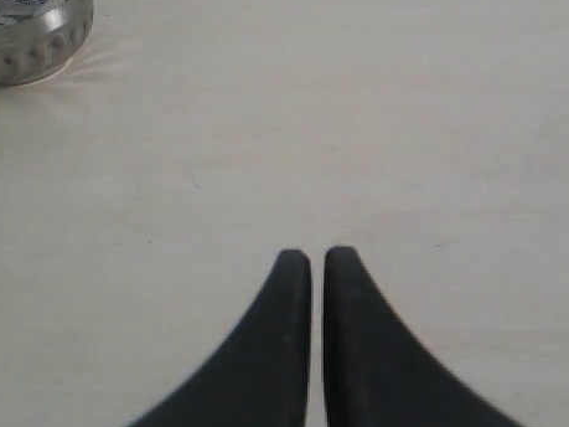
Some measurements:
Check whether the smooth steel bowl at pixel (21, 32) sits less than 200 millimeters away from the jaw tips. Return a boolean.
False

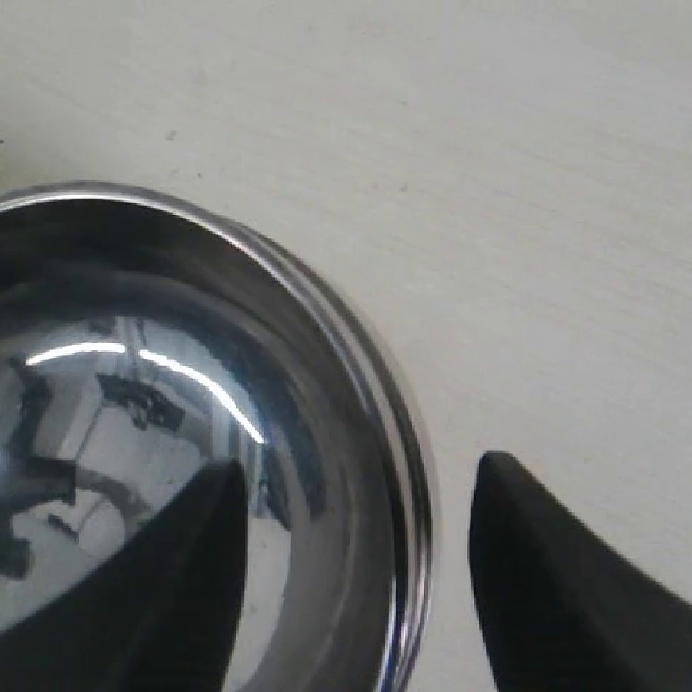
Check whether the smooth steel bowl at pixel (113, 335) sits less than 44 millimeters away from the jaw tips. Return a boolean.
False

